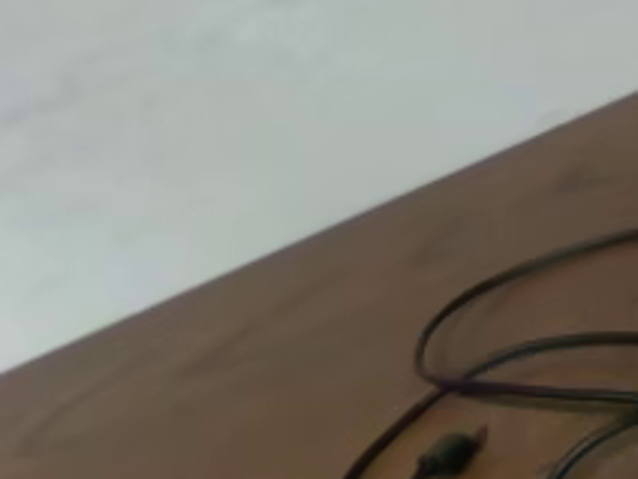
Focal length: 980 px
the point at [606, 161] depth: 540 millimetres
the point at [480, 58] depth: 594 millimetres
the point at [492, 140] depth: 617 millimetres
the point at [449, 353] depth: 450 millimetres
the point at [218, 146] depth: 620 millimetres
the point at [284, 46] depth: 595 millimetres
